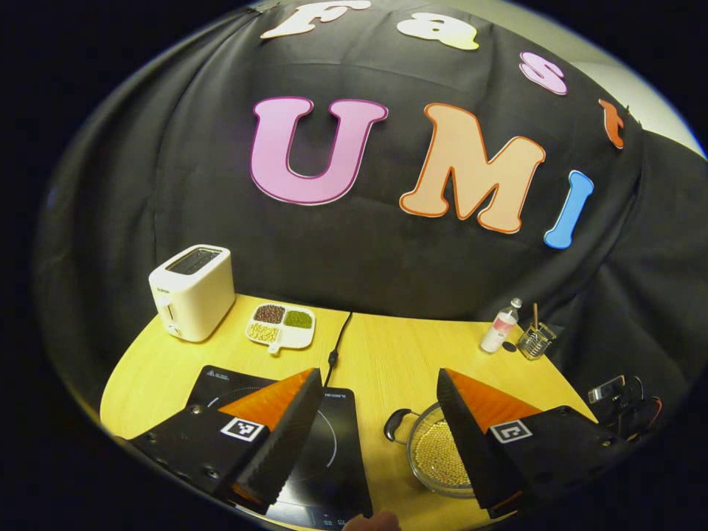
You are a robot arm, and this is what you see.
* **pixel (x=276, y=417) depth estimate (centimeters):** 8
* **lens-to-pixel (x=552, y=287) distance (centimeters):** 60
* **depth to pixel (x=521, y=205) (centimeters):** 48
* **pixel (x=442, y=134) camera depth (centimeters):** 41
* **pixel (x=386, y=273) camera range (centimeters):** 57
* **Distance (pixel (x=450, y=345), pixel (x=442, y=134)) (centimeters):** 57
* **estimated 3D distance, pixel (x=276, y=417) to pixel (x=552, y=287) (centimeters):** 88
